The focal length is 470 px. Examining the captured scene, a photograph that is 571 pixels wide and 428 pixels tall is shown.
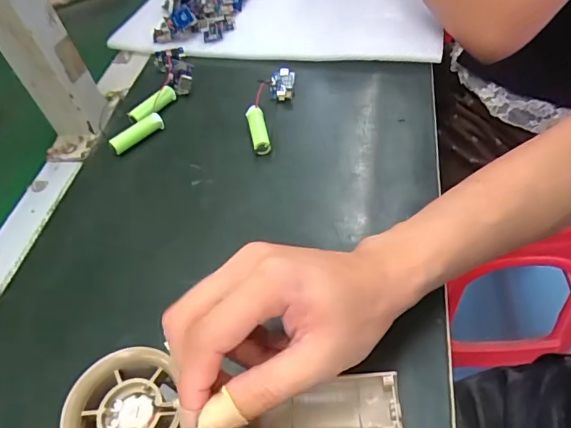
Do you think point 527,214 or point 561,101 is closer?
point 527,214

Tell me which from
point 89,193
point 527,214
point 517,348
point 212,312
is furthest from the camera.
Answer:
point 517,348

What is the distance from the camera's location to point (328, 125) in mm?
418

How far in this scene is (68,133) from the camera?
1.446 feet

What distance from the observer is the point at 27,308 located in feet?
1.081

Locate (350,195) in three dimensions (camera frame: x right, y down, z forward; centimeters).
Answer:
(5.1, -1.5, 36.2)

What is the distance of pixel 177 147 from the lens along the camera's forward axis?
0.424m

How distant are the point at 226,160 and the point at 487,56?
0.282 meters

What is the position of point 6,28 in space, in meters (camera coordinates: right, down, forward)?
(-0.208, -0.139, 0.367)

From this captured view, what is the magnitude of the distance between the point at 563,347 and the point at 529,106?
21.84 inches

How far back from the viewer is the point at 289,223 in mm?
345

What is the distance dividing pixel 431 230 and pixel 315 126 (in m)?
0.184

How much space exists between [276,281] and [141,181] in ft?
0.766

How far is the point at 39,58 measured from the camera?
386 millimetres

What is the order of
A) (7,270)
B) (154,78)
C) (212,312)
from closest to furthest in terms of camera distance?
(212,312), (7,270), (154,78)

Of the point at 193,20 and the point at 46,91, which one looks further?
the point at 193,20

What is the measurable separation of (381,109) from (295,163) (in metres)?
0.100

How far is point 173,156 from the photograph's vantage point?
414 mm

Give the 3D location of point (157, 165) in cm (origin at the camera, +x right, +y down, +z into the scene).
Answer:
(-10.9, -4.1, 40.8)

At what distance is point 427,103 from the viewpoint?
422mm

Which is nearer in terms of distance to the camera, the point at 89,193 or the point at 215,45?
the point at 89,193

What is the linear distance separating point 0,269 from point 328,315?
27.2 cm

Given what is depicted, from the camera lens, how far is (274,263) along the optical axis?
21.0cm
